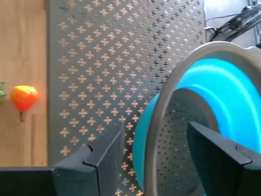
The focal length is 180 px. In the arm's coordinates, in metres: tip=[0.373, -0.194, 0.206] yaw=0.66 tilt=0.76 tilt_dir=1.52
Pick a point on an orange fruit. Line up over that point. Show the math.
Orange fruit: pixel (23, 96)
Spot straight below the gripper: (159, 128)
Gap right in the picture ≈ -0.084 m
Gap up in the picture ≈ 0.042 m
Picture right, in the arm's axes = (cos(yaw), sin(yaw)) = (cos(0.66), sin(0.66)) = (0.790, 0.613)
Picture up, in the arm's axes = (-sin(yaw), cos(yaw)) = (-0.613, 0.790)
Move = gap right * picture right + gap up * picture up = -0.084 * (0.790, 0.613) + 0.042 * (-0.613, 0.790) = (-0.092, -0.018) m
Target = tip + move = (0.373, -0.194) + (-0.092, -0.018) = (0.281, -0.212) m
Length of the move = sqrt((-0.092)^2 + (-0.018)^2) = 0.094 m
Lined up before the move (within 0.02 m)? 0.094 >= 0.02, so no
